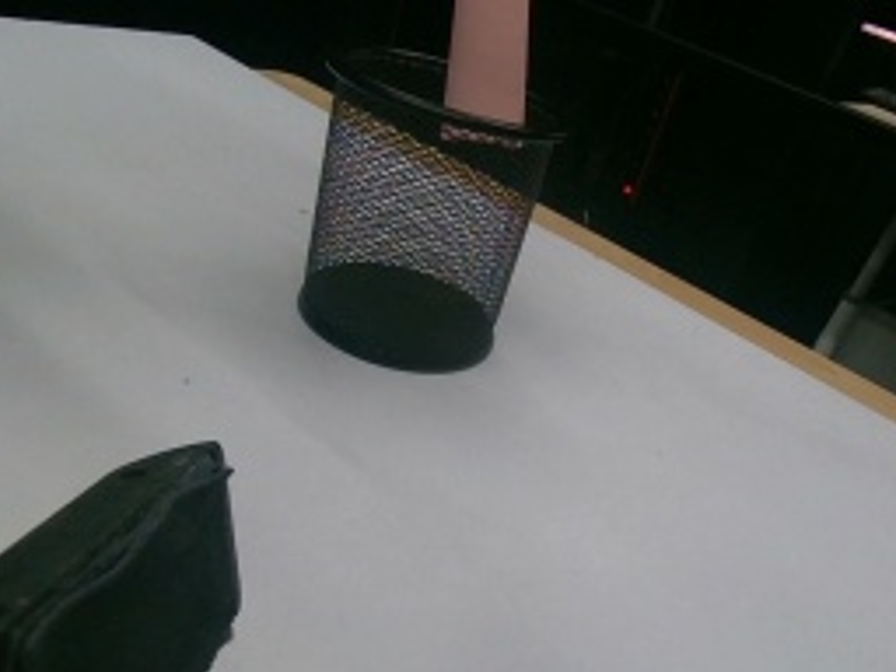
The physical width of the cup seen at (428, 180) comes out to 8 centimetres.
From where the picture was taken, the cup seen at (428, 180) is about 26 centimetres away.
